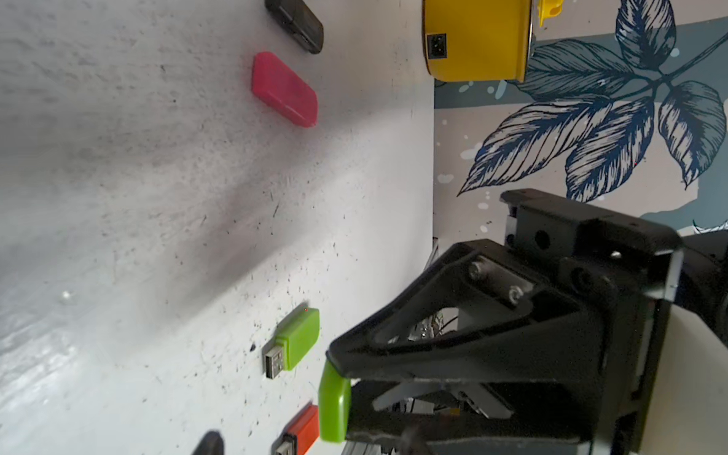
Question: Depth-wise, which is further back, the spot at pixel (x=517, y=107) or the spot at pixel (x=77, y=198)?
Answer: spot at pixel (x=517, y=107)

Question: Kindly provide the distance between the spot at pixel (x=118, y=164) and the spot at pixel (x=77, y=198). [millimetres]
Answer: 16

Question: does the camera sit more than 1500 millimeters from the spot at pixel (x=665, y=193)
(yes/no)
Answer: No.

Question: How far from the camera would you say the spot at pixel (x=170, y=50) is? [millimetres]
Answer: 131

Question: From where the camera sits, does the spot at pixel (x=620, y=32) lie nearer than the spot at pixel (x=113, y=192)? (yes/no)
Answer: No.

Question: How far from the camera would you say the spot at pixel (x=118, y=164) is? [millimetres]
Answer: 115

